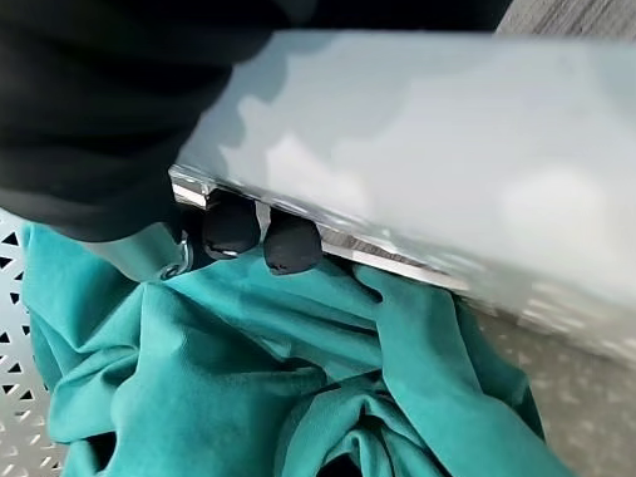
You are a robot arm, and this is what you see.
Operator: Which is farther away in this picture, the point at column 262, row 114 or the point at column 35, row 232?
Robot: The point at column 35, row 232.
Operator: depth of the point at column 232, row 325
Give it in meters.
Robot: 0.119 m.
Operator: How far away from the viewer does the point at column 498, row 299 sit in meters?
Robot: 0.099 m.
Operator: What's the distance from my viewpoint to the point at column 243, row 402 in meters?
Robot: 0.106 m.
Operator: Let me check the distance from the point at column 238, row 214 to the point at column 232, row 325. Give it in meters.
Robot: 0.041 m.
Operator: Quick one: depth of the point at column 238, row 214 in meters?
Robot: 0.095 m.
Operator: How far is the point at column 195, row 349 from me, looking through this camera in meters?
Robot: 0.108 m.
